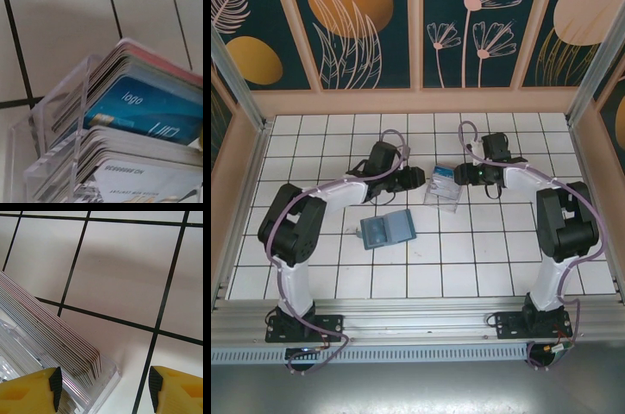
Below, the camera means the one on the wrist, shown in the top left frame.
Q: Please give distance of the credit cards seen at (151, 106) from the whitish card seen at (147, 182).
A: 3.8 cm
Q: Measure how far the spot at pixel (123, 48) and the spot at pixel (176, 90) are from each other.
A: 3.3 cm
Q: Which of the whitish card seen at (147, 182) and the spot at pixel (79, 146) is the camera farther from?
A: The whitish card seen at (147, 182)
Q: the depth at the credit cards seen at (151, 106)?
A: 14.7 cm
